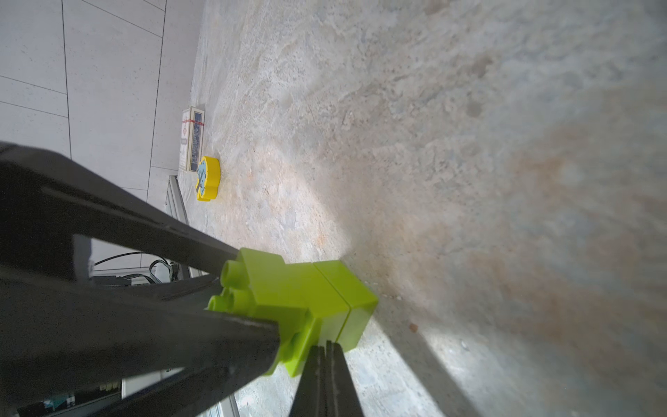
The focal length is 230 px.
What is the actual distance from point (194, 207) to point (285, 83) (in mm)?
292

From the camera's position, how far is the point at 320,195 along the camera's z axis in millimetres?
149

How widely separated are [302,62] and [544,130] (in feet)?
0.493

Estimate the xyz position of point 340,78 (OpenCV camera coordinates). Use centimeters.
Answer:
(1.0, -7.8, 13.8)

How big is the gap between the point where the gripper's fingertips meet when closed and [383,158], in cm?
8.6

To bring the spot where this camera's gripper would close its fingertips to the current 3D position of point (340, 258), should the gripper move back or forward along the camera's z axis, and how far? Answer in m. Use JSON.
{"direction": "forward", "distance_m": 0.039}

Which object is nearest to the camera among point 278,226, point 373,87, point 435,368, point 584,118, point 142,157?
point 584,118

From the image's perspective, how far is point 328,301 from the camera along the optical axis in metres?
0.095

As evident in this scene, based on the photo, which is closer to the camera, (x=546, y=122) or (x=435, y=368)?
(x=546, y=122)

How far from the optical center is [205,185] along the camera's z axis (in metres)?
0.295

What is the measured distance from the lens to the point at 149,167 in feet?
1.768

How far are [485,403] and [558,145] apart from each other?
0.081 m

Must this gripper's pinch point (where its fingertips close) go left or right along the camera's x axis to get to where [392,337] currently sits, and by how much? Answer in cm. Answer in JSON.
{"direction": "right", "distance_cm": 3.1}

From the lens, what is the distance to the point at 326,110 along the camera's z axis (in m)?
0.147

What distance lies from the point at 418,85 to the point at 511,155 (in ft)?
0.154

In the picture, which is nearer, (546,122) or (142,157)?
(546,122)

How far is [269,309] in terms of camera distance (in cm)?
7.8

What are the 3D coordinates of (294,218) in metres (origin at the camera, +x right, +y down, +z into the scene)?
(-0.021, -0.001, 0.171)

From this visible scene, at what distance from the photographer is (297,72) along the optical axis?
172 millimetres

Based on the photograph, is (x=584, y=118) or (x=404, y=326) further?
(x=404, y=326)

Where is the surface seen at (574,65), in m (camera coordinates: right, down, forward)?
(0.071, -0.041, 0.066)

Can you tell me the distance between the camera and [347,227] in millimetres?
130

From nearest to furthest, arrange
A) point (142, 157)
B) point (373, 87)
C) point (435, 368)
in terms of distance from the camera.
point (435, 368) < point (373, 87) < point (142, 157)

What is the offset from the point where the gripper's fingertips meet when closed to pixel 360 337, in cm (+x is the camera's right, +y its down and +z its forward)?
(1.8, 0.5, 2.3)

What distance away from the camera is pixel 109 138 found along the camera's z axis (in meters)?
0.477

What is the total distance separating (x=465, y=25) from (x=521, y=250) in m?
0.079

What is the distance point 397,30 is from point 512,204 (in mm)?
89
